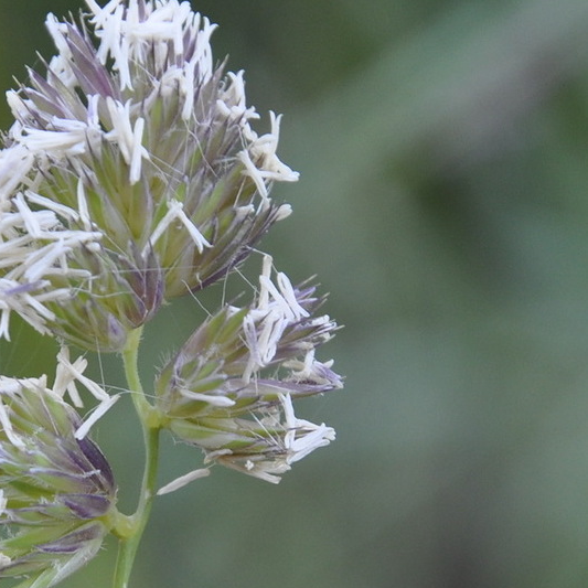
* **the feathery white flower part @ (116, 175) z distance from camera (millimeters):** 91
* **the spot at pixel (192, 117) distance from lens (millimeters):** 93
* **the spot at pixel (127, 226) z-depth (millimeters):** 92
* **the spot at pixel (24, 514) z distance from camera (millimeters):** 94
* **camera range to the spot at pixel (216, 442) (millimeters):** 94
